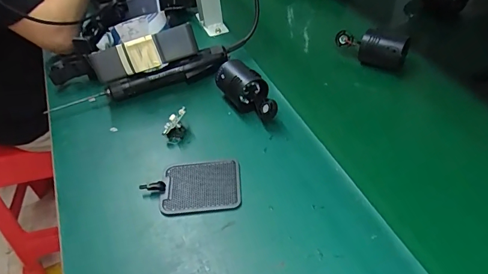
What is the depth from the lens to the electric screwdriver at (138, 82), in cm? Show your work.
Opposite edges: (48, 112), (225, 50)
Actual size across the view ≈ 29.8 cm
Size in pixels = √((225 − 48)² + (112 − 50)²) = 188 px
Focal length ≈ 390 px
Distance from the camera = focal length × actual size / size in pixels = 390 × 29.8 / 188 = 61.8 cm
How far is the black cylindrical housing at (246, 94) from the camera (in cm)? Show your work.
Opposite edges: (220, 65), (273, 118)
Actual size across the view ≈ 11.0 cm
Size in pixels = √((273 − 220)² + (118 − 65)²) = 75 px
Distance from the camera = focal length × actual size / size in pixels = 390 × 11.0 / 75 = 57.2 cm
